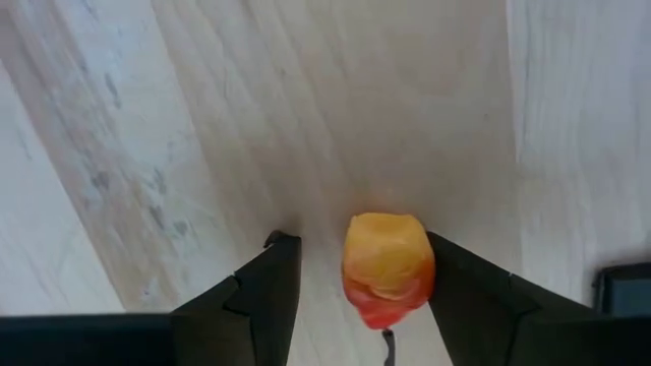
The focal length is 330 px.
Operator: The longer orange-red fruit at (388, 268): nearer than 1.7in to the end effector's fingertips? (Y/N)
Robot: Y
